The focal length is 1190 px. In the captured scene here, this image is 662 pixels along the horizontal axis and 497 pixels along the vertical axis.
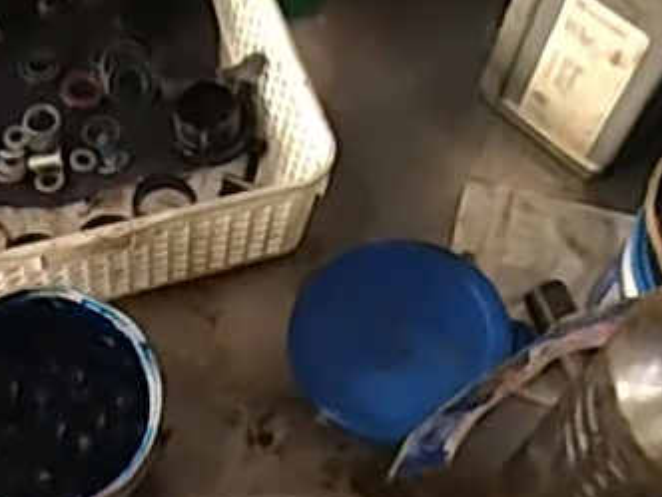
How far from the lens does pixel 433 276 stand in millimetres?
616

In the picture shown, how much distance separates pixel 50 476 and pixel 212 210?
0.14 m

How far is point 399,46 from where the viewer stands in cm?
71.8

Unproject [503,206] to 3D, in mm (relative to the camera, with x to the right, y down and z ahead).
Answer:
(86, -22, 643)

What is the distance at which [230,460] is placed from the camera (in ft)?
1.89

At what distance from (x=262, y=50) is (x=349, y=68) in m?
0.12

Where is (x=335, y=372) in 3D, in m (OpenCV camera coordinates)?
(0.001, 0.060, 0.589)

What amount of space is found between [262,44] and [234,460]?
0.21 meters

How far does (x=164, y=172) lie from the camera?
0.63m

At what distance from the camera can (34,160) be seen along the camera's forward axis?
0.62 metres

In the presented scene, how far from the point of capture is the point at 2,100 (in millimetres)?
638

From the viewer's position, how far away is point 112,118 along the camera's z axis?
0.63 m

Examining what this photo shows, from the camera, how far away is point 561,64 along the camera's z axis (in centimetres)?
59.8

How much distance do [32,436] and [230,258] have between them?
13.0 cm

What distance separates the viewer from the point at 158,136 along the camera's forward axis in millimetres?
634

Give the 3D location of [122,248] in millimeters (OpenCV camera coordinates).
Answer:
(-95, 0, 535)
